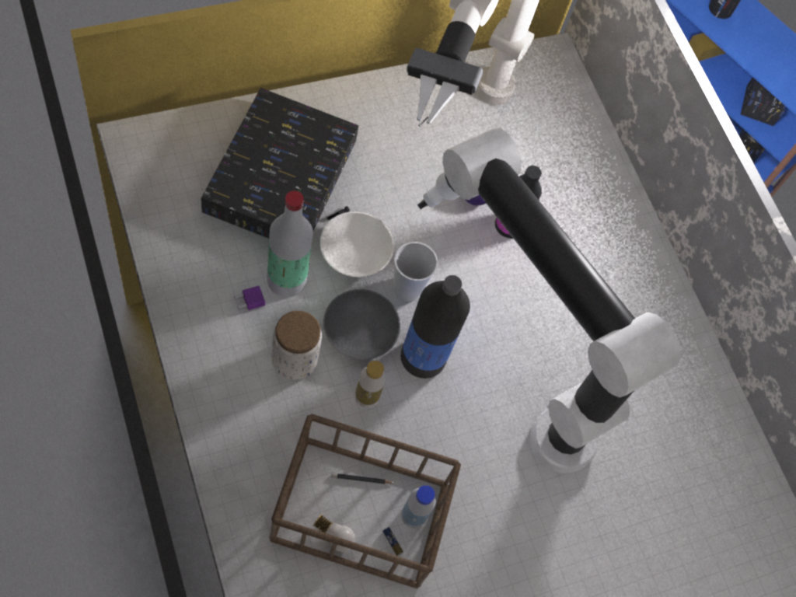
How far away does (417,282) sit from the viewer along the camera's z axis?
2006mm

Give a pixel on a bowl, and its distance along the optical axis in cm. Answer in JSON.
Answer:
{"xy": [357, 244], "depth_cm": 213.7}

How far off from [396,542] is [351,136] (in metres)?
0.810

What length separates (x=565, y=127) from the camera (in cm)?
233.4

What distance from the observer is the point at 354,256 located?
2124 millimetres

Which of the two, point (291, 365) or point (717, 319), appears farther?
point (717, 319)

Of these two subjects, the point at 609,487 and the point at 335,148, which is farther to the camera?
the point at 335,148

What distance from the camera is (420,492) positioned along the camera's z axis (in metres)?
1.799

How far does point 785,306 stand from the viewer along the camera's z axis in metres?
1.918

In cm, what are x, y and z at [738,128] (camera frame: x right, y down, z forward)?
(93.5, -46.7, 299.5)

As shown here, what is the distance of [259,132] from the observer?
215.7cm

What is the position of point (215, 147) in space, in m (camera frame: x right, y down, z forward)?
(-0.367, -0.304, 2.195)

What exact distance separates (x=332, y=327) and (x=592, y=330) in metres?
0.562

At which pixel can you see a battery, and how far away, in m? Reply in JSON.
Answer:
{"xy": [392, 541], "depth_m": 1.880}

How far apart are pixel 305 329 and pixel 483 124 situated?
0.677m

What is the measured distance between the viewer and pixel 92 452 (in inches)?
112.12

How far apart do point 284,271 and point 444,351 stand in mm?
324

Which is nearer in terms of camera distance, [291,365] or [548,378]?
[291,365]

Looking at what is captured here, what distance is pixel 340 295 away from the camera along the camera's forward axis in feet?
6.727
